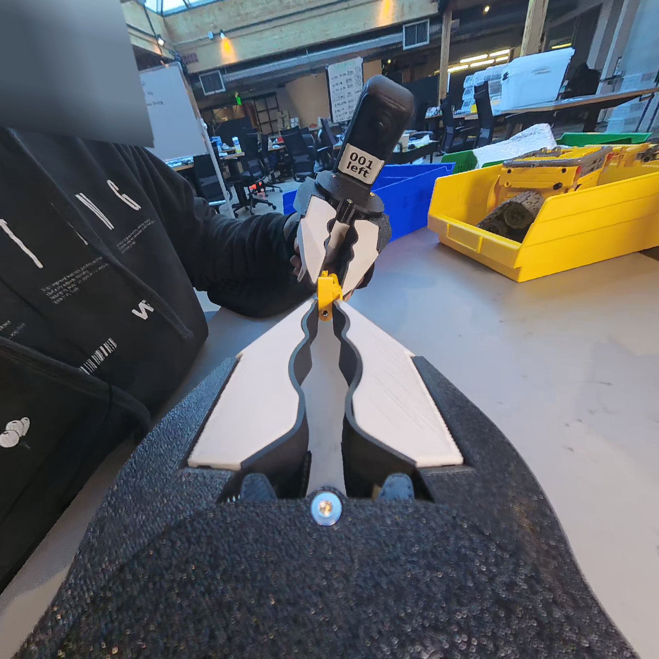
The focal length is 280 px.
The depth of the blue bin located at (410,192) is 50 centimetres.
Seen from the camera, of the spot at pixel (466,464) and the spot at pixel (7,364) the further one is the spot at pixel (7,364).
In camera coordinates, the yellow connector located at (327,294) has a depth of 14 centimetres.
